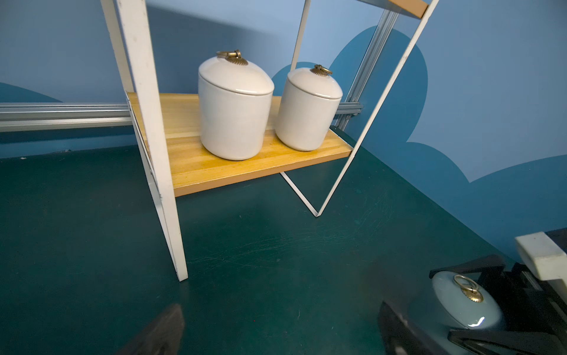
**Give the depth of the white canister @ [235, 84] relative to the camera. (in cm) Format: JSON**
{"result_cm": 17.4}

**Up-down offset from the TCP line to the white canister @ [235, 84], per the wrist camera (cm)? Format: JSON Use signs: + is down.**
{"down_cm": -8.9}

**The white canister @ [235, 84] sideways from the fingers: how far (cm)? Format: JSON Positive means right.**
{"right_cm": -3.9}

